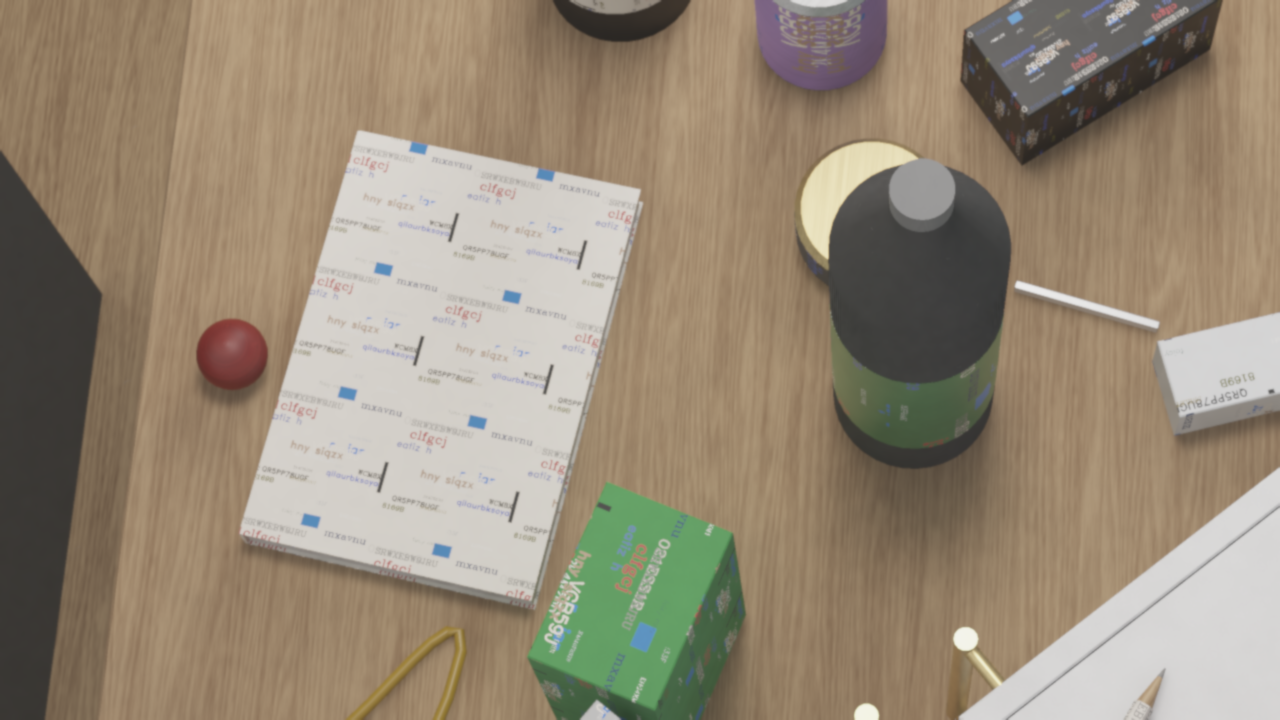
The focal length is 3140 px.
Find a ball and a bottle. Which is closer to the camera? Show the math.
Ball: at (231, 354), depth: about 172.3 cm
Bottle: at (916, 312), depth: about 148.6 cm
Compare the depths: 148.6 < 172.3
Closer to the camera: bottle
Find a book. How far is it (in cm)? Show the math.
Pixel: (443, 369)
Opposite edges: (386, 575), (496, 160)
Span in pixels = sqrt((496 - 386)^2 + (575 - 160)^2) = 429 px
Actual span: about 24.5 cm
Depth = focal length * actual span / span in pixels = 3140 * 24.5 / 429 = 179.3 cm
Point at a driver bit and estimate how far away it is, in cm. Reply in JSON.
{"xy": [1086, 306], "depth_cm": 173.2}
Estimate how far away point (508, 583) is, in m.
1.691
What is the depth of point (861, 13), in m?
1.701
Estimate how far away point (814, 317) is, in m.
1.747
